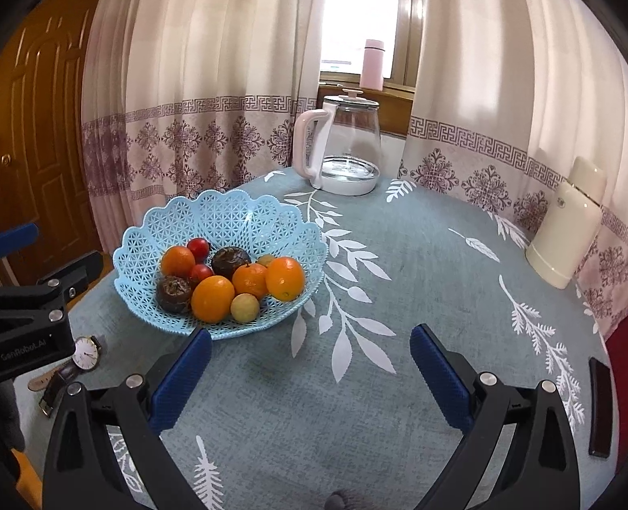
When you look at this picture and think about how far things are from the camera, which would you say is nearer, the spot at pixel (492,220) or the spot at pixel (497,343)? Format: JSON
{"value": "spot at pixel (497,343)"}

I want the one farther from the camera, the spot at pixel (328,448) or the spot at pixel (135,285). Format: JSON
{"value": "spot at pixel (135,285)"}

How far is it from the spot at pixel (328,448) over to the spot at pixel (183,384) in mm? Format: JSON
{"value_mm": 120}

